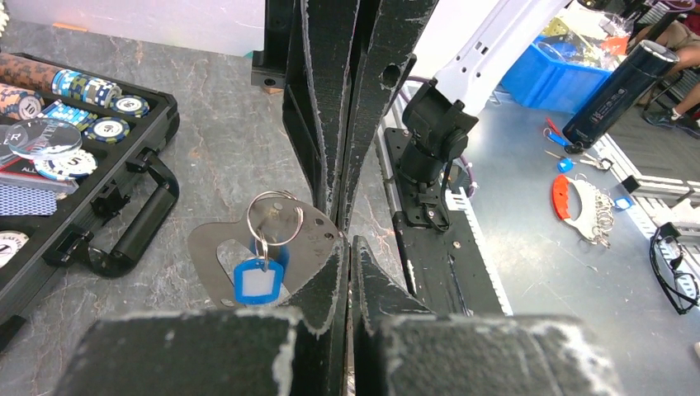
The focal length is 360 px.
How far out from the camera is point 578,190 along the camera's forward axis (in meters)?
0.65

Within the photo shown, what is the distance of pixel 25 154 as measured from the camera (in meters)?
0.33

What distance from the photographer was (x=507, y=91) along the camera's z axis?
0.82m

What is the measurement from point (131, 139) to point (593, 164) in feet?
2.63

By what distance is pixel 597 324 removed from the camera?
1.537ft

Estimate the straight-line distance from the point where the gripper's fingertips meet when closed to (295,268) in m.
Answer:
0.03

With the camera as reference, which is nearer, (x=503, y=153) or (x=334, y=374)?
(x=334, y=374)

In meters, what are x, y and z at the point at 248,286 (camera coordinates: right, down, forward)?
(-0.051, 0.041, 0.168)

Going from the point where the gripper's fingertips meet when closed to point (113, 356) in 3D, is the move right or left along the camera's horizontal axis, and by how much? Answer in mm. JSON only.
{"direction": "left", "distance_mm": 19}

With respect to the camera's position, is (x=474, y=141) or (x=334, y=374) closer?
(x=334, y=374)

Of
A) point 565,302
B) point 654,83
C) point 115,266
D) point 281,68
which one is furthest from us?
point 654,83

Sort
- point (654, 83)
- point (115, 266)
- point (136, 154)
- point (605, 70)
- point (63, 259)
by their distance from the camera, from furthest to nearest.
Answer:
point (605, 70), point (654, 83), point (136, 154), point (115, 266), point (63, 259)

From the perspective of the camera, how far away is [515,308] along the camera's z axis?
0.45 meters

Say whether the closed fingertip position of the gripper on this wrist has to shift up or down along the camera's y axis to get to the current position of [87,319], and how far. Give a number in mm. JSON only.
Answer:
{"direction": "down", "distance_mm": 91}

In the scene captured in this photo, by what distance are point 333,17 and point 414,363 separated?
0.12 meters

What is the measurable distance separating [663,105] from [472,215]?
3.98 m

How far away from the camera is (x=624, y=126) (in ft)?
9.25

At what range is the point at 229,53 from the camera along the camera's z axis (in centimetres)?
68.4

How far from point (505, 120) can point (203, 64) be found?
1.940 feet

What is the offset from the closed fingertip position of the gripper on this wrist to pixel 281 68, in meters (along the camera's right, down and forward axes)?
(-0.037, -0.087, 0.036)

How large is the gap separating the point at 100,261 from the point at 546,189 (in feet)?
2.14

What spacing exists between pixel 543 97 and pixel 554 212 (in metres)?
0.32

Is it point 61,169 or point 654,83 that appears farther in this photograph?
point 654,83

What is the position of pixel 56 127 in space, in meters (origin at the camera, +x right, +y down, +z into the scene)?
(-0.310, -0.074, 0.366)

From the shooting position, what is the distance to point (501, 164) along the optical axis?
642 millimetres

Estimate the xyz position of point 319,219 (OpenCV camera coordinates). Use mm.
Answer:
(-15, 9, 150)

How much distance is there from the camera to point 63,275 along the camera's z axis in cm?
33.3
